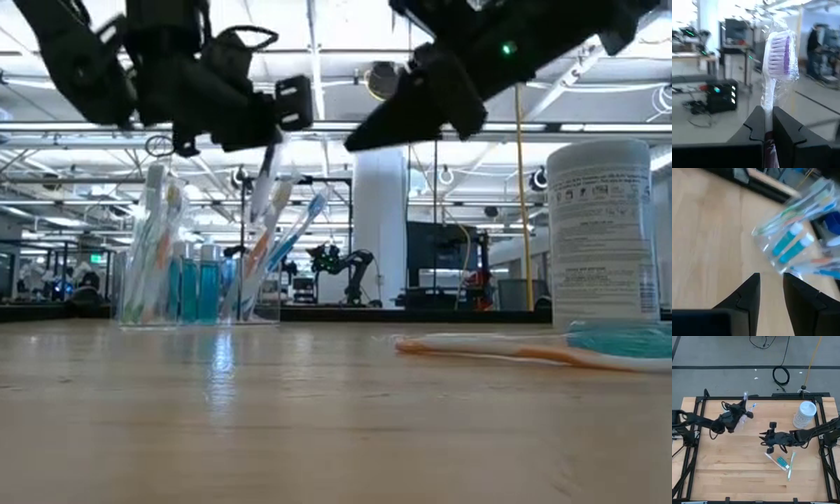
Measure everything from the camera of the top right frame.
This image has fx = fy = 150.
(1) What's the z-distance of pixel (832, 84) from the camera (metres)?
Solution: From the lens, pixel (832, 84) is about 4.076 metres away.
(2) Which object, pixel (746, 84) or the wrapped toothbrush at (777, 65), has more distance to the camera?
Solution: Of pixel (746, 84) and the wrapped toothbrush at (777, 65), the more remote from the camera is pixel (746, 84).
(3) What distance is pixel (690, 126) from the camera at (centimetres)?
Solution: Relative to the camera, pixel (690, 126) sits at a depth of 198.3 centimetres.
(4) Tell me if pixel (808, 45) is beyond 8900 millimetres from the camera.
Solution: no
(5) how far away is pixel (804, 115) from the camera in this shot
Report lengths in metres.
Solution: Pixel (804, 115) appears at a camera distance of 2.430 metres.
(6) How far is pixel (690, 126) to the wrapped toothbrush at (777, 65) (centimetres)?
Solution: Going straight from pixel (690, 126) to the wrapped toothbrush at (777, 65) covers 216.0 centimetres.
